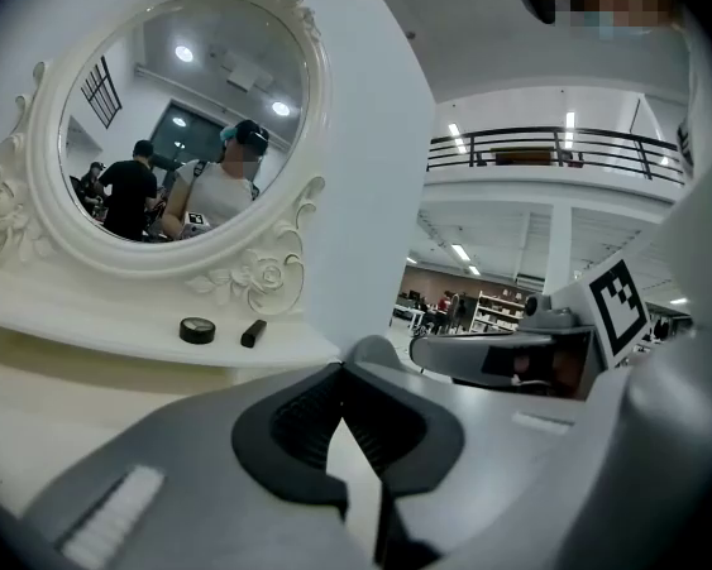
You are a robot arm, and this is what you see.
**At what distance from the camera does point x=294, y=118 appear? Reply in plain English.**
0.31m from the camera.

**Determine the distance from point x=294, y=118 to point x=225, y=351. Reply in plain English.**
Looks like 0.46m.

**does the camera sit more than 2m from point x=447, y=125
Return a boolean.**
true

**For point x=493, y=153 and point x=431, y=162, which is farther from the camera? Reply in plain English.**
Point x=431, y=162, by depth.

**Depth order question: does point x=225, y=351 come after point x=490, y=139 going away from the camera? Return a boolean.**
false

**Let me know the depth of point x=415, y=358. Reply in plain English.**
Its depth is about 0.14m.

